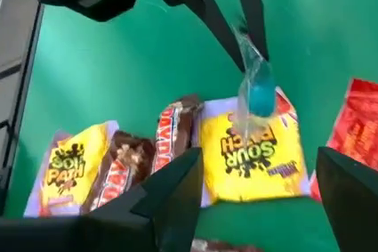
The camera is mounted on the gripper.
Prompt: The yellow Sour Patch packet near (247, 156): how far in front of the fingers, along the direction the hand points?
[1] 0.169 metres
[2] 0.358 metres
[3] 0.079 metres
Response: 3

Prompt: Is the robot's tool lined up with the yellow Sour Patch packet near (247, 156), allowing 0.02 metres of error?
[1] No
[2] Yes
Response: 1

